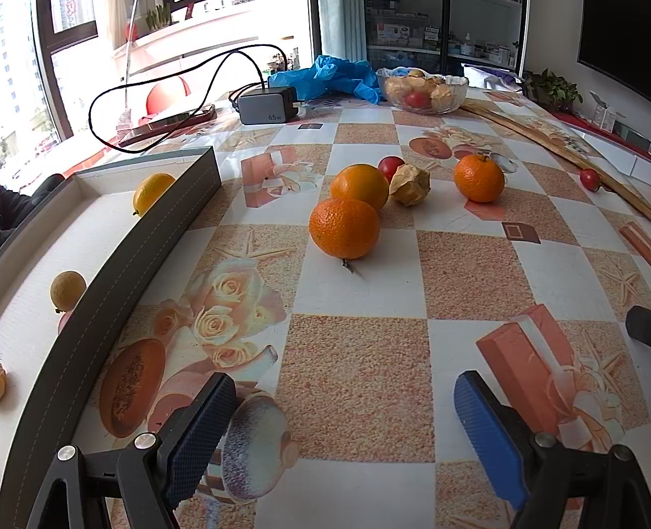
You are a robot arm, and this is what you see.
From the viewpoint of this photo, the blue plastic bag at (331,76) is 14.4 in away.
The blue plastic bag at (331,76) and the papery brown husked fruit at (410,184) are 11.2 in apart.
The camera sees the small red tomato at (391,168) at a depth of 8.1 in.
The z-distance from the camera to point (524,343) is 4.7 in.
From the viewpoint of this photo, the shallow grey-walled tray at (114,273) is 5.3 in away.
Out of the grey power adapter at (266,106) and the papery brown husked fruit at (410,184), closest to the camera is the papery brown husked fruit.
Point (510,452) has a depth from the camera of 2.3 in.
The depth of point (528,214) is 7.4 in.
